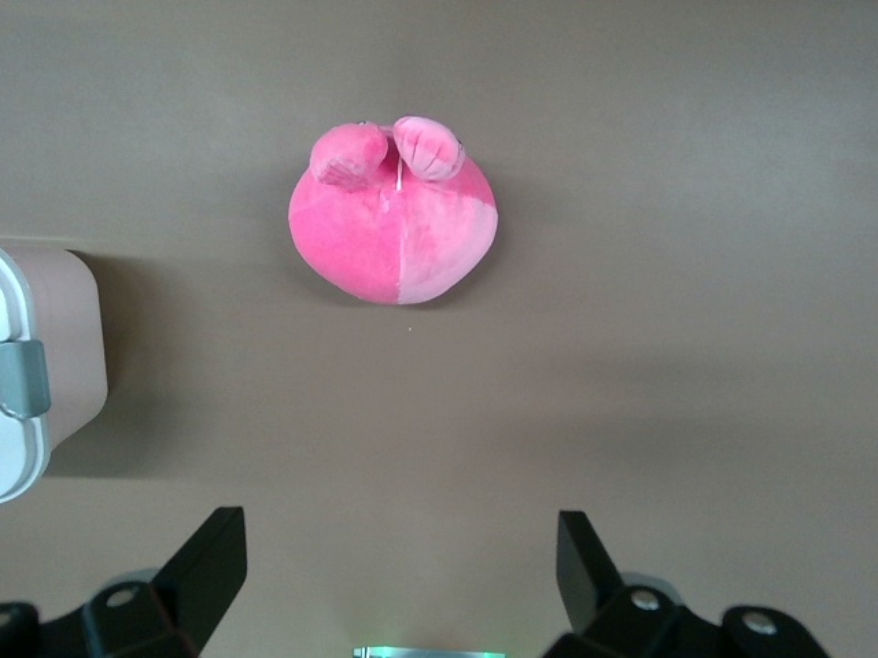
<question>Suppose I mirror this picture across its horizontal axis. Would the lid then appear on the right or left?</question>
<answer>left</answer>
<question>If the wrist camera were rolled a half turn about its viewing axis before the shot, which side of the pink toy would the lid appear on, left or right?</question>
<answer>right</answer>
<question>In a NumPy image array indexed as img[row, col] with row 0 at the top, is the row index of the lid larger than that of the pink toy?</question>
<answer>yes</answer>
